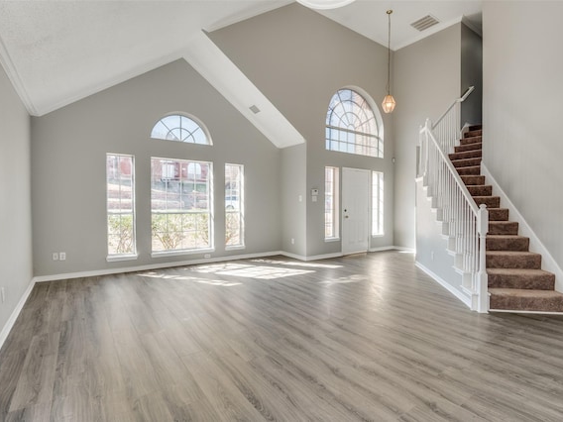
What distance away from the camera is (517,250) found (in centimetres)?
420

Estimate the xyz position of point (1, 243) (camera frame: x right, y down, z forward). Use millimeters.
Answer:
(-2675, 308, 2956)

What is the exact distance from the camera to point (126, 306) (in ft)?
12.5

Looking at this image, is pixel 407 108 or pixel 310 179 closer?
pixel 310 179

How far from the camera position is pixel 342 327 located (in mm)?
3121

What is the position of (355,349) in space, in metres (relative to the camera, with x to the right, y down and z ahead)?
(0.65, 1.21, 2.64)

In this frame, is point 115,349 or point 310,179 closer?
point 115,349

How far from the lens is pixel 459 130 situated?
6875 mm

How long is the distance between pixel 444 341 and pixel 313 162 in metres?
4.74

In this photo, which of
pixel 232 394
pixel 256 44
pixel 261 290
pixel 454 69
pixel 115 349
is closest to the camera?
pixel 232 394

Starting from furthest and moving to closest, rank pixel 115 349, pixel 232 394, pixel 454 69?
pixel 454 69 > pixel 115 349 > pixel 232 394

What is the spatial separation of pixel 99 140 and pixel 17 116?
1509mm

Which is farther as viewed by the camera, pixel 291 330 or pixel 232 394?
pixel 291 330

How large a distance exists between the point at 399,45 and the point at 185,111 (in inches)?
244

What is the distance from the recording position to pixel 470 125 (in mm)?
7105

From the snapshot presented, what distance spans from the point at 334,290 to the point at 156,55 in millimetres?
4872

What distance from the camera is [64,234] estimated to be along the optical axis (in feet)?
16.7

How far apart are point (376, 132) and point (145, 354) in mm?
7760

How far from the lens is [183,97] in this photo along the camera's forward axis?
20.1 feet

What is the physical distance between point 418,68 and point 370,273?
229 inches

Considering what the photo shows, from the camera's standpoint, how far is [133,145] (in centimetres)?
561

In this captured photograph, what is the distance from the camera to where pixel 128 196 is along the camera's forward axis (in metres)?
5.66

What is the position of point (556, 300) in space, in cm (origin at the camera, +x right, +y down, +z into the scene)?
(316, 103, 341)
